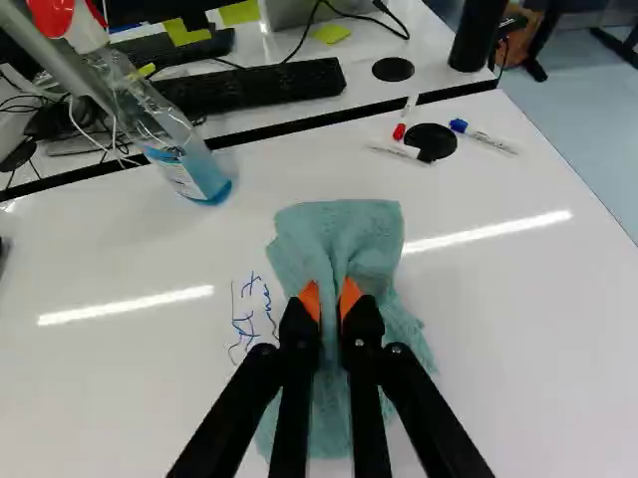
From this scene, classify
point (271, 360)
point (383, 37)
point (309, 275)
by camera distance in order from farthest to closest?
point (383, 37) → point (309, 275) → point (271, 360)

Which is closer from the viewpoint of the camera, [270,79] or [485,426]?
[485,426]

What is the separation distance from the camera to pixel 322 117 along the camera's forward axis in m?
0.46

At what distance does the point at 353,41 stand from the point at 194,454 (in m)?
0.76

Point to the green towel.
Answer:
[344, 234]

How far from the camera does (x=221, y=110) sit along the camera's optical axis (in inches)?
18.95

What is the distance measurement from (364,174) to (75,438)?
0.51 metres

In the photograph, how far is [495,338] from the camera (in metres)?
0.28

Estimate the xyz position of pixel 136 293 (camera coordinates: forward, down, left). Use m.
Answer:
(0.331, 0.065, 0.270)

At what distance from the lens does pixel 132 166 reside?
463 millimetres

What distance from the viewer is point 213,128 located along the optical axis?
0.47 metres

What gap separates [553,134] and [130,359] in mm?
2156

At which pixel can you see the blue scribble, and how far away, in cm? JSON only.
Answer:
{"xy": [244, 319], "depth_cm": 30.6}

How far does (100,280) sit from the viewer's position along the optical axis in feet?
1.13

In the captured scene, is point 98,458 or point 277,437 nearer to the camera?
point 277,437

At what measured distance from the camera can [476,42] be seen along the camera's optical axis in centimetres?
44.3

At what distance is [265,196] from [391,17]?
0.62m

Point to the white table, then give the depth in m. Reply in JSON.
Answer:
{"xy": [509, 310], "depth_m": 0.287}

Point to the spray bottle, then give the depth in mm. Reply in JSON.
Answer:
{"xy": [178, 160], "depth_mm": 304}

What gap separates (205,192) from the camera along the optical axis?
1.171 feet

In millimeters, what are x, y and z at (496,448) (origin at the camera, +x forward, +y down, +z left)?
(230, 202, -169)
